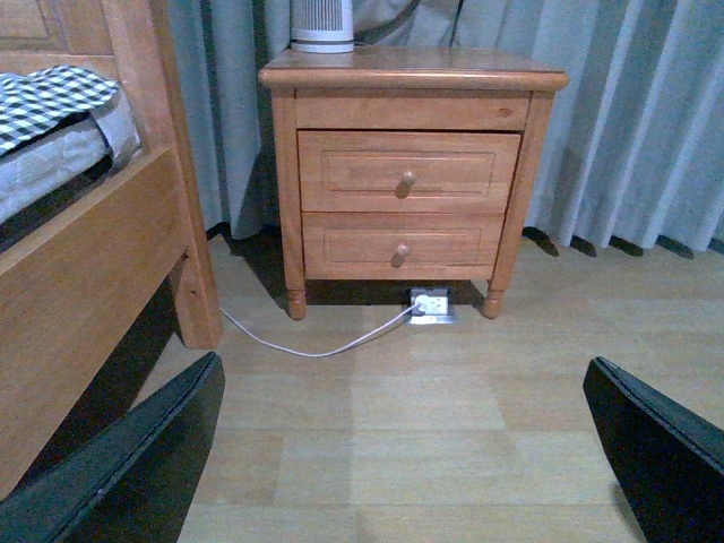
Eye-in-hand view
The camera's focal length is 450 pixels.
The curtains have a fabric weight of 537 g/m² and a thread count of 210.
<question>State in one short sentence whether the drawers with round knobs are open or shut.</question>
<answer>The drawers are shut.</answer>
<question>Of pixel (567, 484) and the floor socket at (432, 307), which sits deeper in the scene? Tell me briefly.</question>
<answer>The floor socket at (432, 307) is the farther one.</answer>
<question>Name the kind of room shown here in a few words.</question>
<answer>A bedroom</answer>
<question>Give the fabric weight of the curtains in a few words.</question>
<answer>537 g/m²</answer>
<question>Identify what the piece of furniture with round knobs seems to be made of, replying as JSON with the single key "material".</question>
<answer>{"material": "wood"}</answer>
